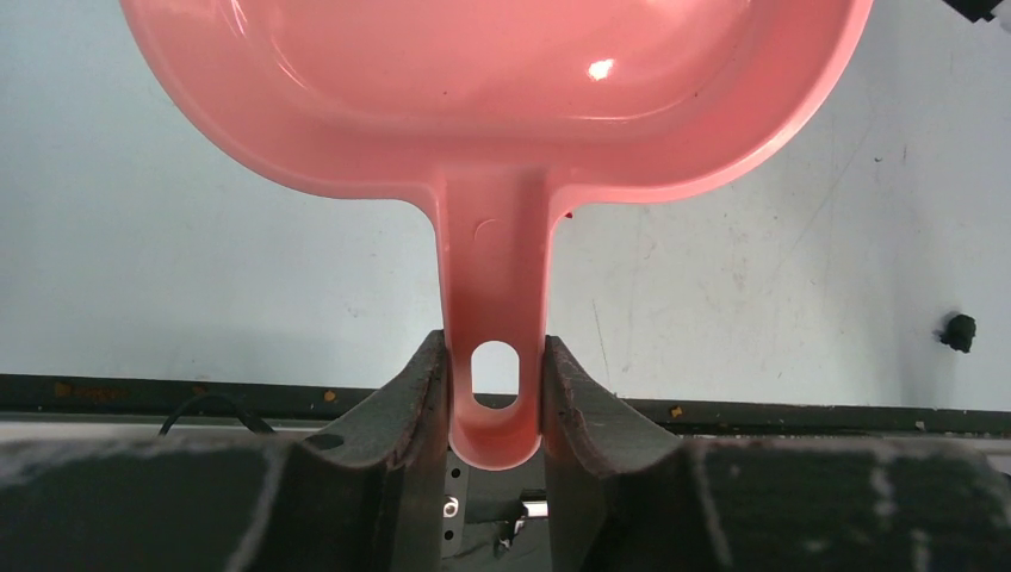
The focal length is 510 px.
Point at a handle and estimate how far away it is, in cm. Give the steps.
Location: (492, 217)
Edges: (443, 315), (544, 321)
Apparent size = sqrt((544 - 443)**2 + (321 - 315)**2) = 101 px
True size ~ 2.5 cm
Depth = focal length * true size / apparent size = 510 * 2.5 / 101 = 12.6 cm
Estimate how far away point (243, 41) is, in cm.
11.4
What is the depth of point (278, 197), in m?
0.303
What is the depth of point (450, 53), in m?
0.120
